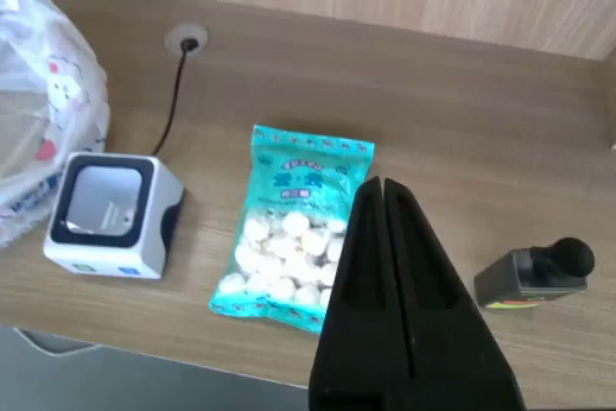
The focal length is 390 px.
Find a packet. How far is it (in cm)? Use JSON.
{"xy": [284, 226], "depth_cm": 39.6}
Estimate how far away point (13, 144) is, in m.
0.457
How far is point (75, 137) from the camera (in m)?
0.418
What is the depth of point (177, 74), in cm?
51.0
